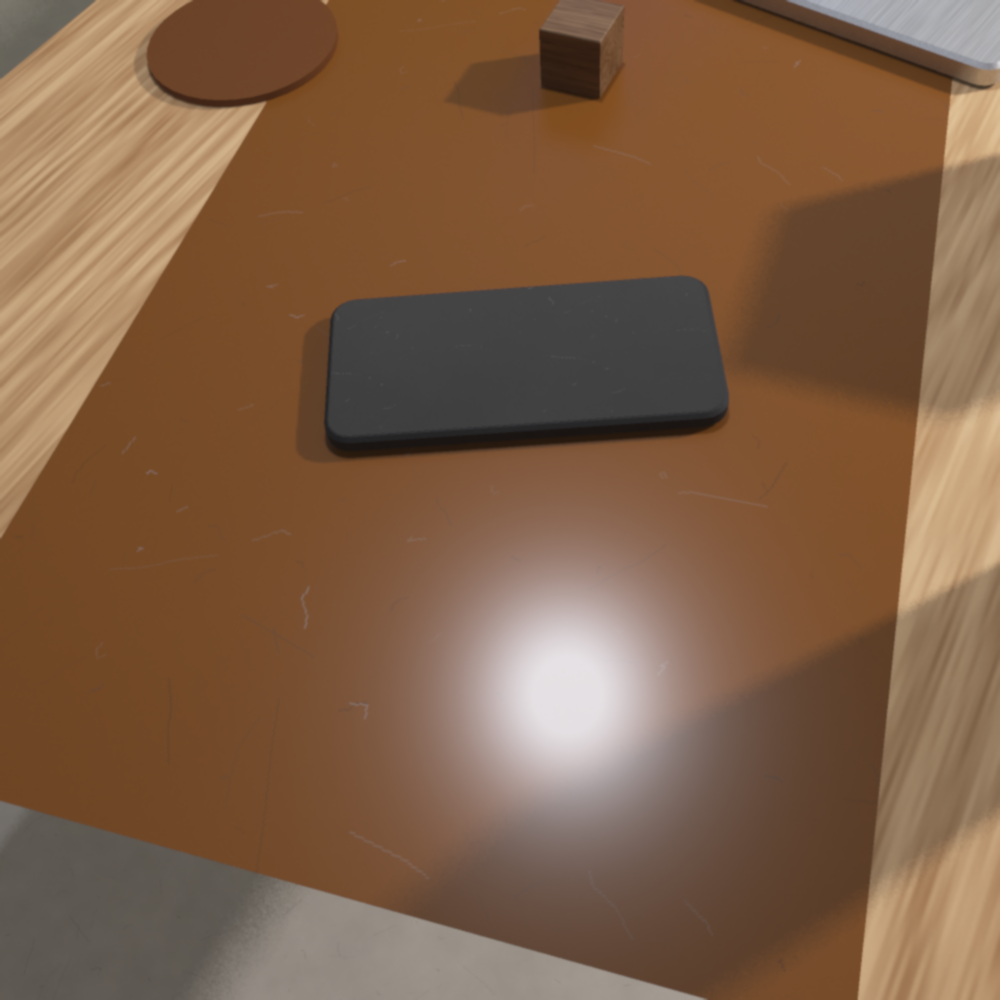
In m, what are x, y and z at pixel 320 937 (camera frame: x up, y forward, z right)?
(-0.435, 1.134, -0.179)

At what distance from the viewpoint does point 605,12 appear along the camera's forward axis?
1.693ft

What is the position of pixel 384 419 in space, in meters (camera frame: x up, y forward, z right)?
(0.030, 0.419, -0.042)

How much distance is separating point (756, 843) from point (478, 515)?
14.4 centimetres

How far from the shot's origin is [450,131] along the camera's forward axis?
0.52 m

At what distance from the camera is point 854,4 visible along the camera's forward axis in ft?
1.76

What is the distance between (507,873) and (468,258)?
254mm

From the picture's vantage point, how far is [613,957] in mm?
317

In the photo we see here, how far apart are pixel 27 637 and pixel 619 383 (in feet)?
0.74

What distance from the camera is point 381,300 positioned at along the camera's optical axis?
1.488 ft

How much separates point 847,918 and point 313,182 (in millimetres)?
368

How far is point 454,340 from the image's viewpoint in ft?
1.44

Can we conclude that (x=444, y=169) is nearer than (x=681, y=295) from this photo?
No

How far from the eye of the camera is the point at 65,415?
0.44 metres

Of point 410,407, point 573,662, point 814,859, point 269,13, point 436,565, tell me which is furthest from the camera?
point 269,13

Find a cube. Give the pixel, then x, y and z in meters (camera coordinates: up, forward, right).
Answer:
[581, 46], at (0.203, 0.510, 0.036)

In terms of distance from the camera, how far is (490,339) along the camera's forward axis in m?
0.44
